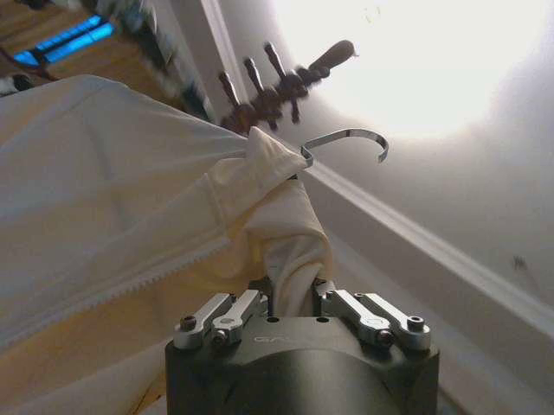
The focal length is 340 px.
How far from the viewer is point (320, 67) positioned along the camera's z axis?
3.423 feet

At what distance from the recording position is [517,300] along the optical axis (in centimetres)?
217.3

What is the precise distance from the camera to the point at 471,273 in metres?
2.338

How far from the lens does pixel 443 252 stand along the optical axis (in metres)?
2.461

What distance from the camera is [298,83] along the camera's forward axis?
1.006m

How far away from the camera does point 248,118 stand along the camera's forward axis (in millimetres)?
985
